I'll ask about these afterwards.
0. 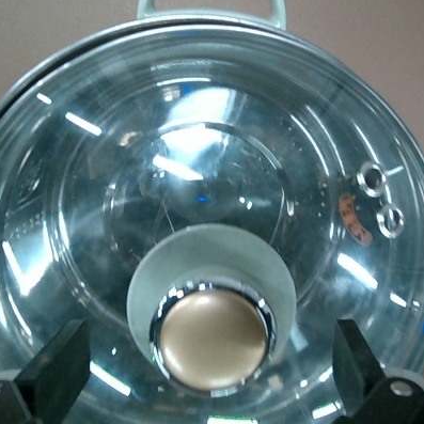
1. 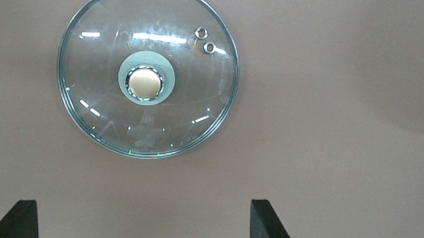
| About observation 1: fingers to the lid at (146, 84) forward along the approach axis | 26cm |
